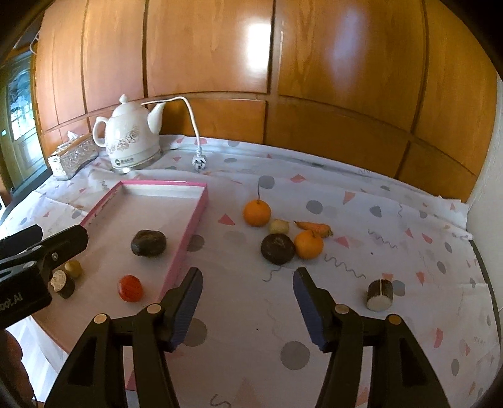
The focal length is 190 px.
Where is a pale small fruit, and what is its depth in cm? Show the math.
Position in the image: (279, 226)
Endpoints: (269, 226), (289, 227)
Apparent span = √((289 − 269)² + (227 − 226)²) = 20 px
Physical span ≈ 2.8 cm
Distance = focal length × physical span / apparent span = 190 × 2.8 / 20 = 26.6 cm
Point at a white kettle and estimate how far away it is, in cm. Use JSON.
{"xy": [130, 141], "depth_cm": 36.2}
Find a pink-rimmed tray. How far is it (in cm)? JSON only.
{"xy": [194, 216], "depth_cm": 25.5}
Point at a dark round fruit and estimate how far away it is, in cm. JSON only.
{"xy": [148, 243], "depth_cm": 20.6}
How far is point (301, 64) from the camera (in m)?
0.318
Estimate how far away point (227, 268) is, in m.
0.223
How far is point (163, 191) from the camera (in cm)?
31.6
